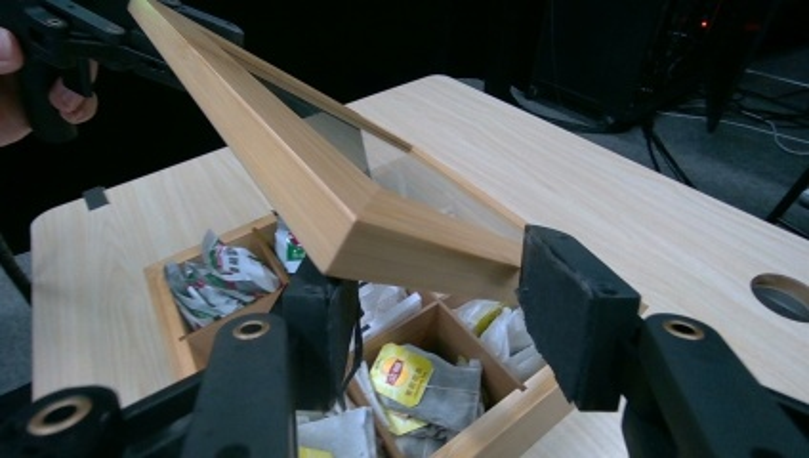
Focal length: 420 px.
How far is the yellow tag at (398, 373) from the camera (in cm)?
23.7
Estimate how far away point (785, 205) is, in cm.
100.2
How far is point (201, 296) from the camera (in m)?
0.274
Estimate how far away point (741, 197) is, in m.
1.386
